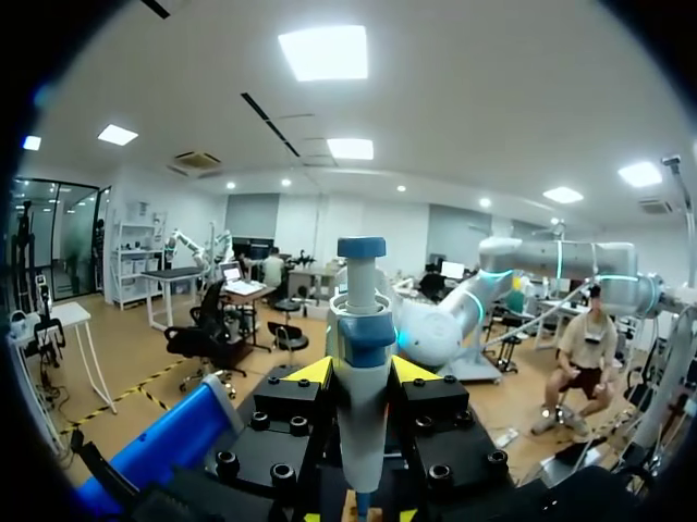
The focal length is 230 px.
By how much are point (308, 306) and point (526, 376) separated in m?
3.362

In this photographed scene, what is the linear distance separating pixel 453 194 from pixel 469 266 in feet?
6.491

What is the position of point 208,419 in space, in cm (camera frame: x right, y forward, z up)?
(-18.5, 19.4, -18.0)

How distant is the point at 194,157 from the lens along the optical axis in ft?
8.917

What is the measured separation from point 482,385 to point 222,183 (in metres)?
5.748

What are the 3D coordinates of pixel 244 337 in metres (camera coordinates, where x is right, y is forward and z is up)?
(-1.365, 2.423, -0.779)

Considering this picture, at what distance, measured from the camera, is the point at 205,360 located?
147.3 cm

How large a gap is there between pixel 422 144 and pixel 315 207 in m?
3.250

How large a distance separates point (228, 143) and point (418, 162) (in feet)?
9.308

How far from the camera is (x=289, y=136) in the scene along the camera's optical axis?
8.322 feet

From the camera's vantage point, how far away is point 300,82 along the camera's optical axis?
1.429 metres

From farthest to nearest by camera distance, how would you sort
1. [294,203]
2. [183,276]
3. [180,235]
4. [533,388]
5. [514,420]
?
[294,203] → [183,276] → [180,235] → [533,388] → [514,420]

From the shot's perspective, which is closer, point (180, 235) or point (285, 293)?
point (180, 235)

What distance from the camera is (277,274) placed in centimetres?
424.3

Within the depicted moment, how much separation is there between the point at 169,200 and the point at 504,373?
6.448 m

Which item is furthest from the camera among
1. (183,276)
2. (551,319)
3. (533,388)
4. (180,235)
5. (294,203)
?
(294,203)

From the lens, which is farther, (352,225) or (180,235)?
(352,225)

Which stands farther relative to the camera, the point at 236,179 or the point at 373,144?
the point at 236,179

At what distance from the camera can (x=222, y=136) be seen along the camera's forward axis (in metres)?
2.268

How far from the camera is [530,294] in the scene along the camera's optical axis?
3.464 meters

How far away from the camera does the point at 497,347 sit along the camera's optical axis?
115.19 inches

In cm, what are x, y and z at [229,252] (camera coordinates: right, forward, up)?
(-187.1, 293.7, 27.6)

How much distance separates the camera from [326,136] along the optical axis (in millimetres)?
2568
